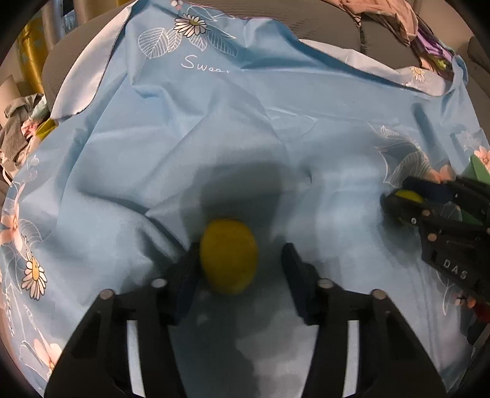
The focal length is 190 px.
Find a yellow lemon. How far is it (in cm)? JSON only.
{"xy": [228, 252], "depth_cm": 9.2}
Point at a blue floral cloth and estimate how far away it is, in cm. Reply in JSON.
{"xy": [213, 115], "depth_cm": 15.0}
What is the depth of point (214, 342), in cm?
9.3
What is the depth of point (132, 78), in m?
0.194
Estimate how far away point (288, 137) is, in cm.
16.8
